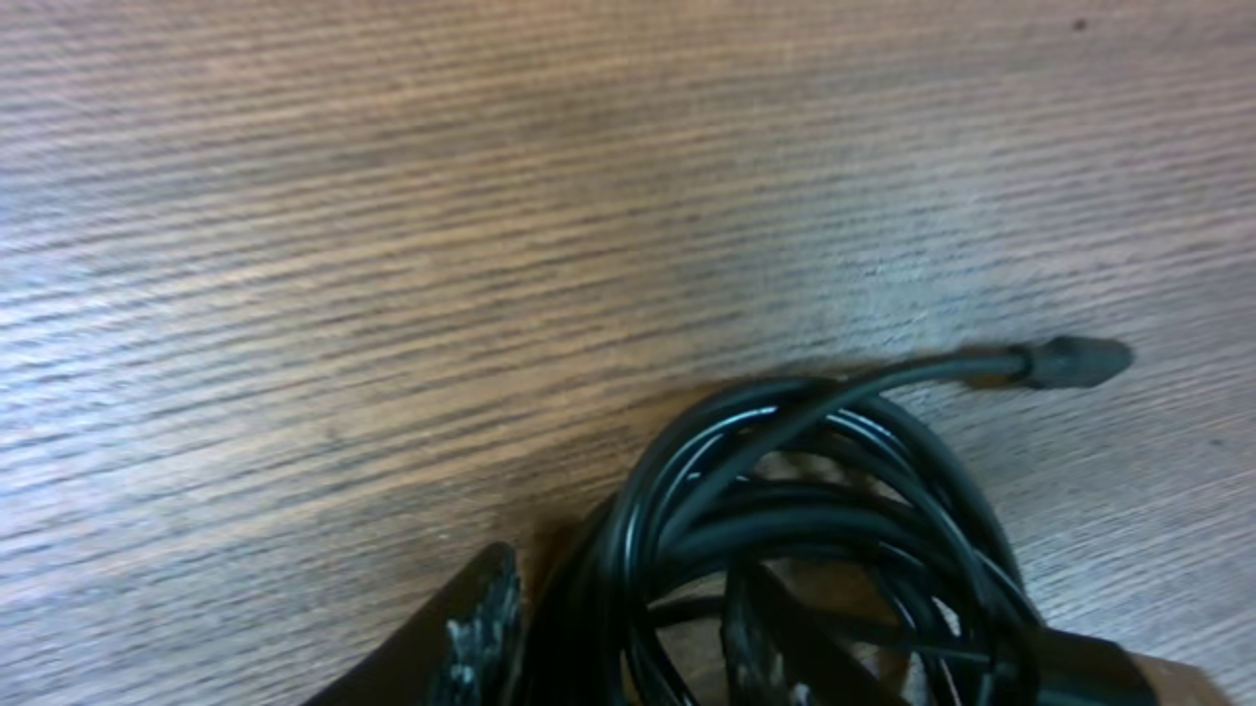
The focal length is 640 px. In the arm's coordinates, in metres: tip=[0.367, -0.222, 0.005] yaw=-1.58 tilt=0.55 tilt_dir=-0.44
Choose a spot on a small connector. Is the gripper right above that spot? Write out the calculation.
Small connector: at (1074, 361)
Going straight down, the gripper lands at: (616, 571)
Error right in the image ≈ 0.103 m
Error up in the image ≈ 0.035 m
Image right, in the arm's axes = (cos(yaw), sin(yaw)) = (cos(-1.58), sin(-1.58)) = (-0.009, -1.000)
Image up, in the arm's axes = (-sin(yaw), cos(yaw)) = (1.000, -0.009)
Move = error right · image right + error up · image up = 0.103 · (-0.009, -1.000) + 0.035 · (1.000, -0.009) = (0.034, -0.103) m
Goal = tip + move = (0.367, -0.222) + (0.034, -0.103) = (0.401, -0.325) m
Distance to move = √(0.034² + (-0.103)²) = 0.108 m
Lined up (within 0.02 m)? 0.108 ≥ 0.02, so no
